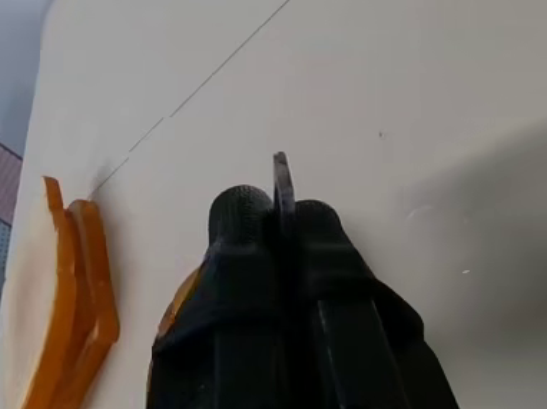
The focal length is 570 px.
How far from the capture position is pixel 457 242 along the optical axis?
0.123 metres

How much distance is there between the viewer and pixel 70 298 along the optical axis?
27.2 cm

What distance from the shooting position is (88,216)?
0.341m

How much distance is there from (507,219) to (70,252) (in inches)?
9.38

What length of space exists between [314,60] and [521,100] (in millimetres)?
81

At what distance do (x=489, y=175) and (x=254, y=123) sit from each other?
107 millimetres

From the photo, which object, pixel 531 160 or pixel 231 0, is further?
pixel 231 0

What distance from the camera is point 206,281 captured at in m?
0.072

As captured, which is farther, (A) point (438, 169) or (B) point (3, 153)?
(B) point (3, 153)

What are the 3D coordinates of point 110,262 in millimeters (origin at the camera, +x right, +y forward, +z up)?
(-92, 313, -33)

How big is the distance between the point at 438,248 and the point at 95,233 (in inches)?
9.72

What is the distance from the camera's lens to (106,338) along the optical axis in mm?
279

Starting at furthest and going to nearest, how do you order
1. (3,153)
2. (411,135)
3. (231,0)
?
1. (3,153)
2. (231,0)
3. (411,135)

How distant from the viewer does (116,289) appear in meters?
0.297

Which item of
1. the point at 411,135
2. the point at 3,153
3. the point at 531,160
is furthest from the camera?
the point at 3,153

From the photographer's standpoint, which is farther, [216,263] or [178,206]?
[178,206]

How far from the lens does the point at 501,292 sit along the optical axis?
11.2 cm

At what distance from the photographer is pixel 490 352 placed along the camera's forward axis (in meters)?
0.112

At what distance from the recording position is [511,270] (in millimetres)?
111

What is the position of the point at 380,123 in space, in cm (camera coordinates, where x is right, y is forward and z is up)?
(2.8, 15.1, 2.1)

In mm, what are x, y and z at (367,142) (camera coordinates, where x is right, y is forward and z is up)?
(25, 154, 17)

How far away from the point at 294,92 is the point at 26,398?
0.670 feet

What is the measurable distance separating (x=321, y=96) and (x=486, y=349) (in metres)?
0.092
